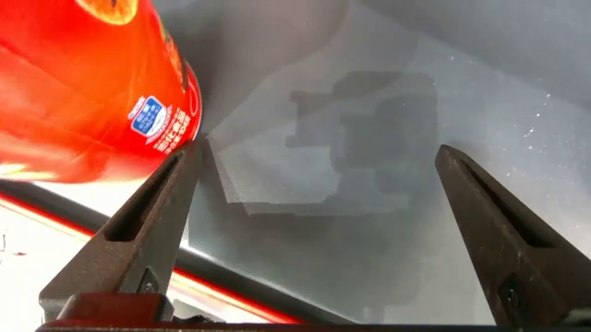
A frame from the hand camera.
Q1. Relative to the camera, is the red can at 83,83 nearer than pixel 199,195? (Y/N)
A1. Y

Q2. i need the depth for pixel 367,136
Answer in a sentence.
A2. The depth is 13.6 centimeters.

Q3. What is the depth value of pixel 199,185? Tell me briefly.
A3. 13.5 centimeters from the camera.

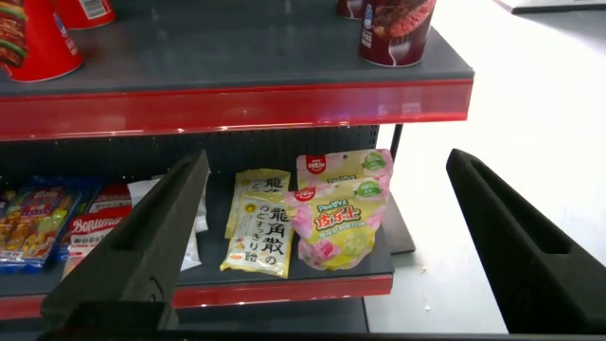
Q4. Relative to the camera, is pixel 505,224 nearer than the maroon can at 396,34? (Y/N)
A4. Y

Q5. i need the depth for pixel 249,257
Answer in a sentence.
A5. The depth is 61.7 centimeters.

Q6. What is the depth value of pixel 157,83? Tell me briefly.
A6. 28.9 centimeters from the camera.

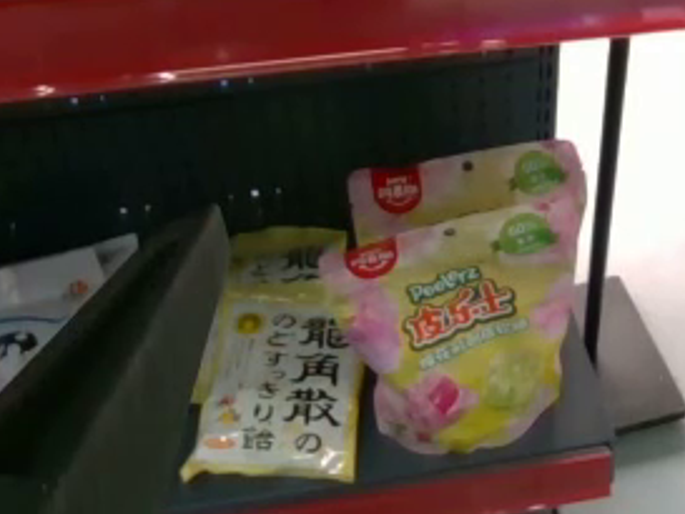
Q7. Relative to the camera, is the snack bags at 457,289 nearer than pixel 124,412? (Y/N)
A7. N

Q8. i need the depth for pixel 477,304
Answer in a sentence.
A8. The depth is 58.5 centimeters.

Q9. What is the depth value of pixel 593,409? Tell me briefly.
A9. 68.1 centimeters from the camera.

